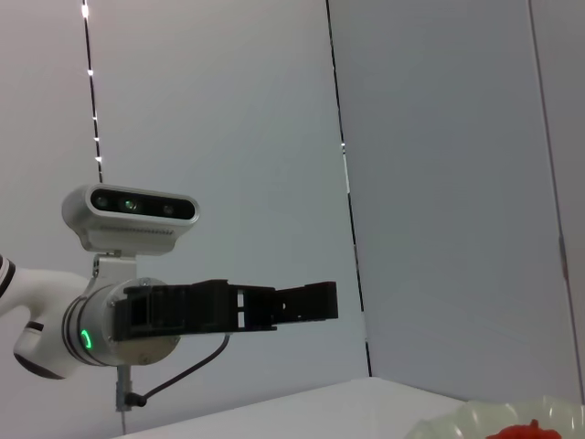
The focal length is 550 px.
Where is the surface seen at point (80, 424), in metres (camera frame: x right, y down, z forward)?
(-0.303, 0.284, 0.778)

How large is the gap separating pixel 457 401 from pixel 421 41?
1.610 feet

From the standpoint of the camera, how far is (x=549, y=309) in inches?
24.36

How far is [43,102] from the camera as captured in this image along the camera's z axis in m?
0.786

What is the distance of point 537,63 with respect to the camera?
60.7cm

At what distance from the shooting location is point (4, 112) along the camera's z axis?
0.767 m

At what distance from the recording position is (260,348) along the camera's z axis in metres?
0.877

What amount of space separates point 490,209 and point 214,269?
416mm

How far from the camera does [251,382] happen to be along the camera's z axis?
0.868 metres

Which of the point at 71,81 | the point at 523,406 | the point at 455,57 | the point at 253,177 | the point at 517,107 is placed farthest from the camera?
the point at 253,177

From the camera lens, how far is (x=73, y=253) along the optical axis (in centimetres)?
78.8

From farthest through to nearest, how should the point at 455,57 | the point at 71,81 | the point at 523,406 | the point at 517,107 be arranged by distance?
the point at 71,81
the point at 455,57
the point at 517,107
the point at 523,406

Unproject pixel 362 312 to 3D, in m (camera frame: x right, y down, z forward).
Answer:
(0.109, 0.156, 0.944)

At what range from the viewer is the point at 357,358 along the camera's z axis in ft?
3.072

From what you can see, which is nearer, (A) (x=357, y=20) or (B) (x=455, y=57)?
(B) (x=455, y=57)

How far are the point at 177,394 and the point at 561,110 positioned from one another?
63.7 cm

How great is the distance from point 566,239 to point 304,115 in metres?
0.477

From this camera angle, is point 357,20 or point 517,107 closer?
point 517,107

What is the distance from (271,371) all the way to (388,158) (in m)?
0.382

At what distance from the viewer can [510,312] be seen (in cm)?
66.7

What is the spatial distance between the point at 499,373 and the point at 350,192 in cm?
38.4

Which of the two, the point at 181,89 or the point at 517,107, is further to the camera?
the point at 181,89

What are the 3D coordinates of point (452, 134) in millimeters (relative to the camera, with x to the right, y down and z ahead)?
(201, -112, 727)
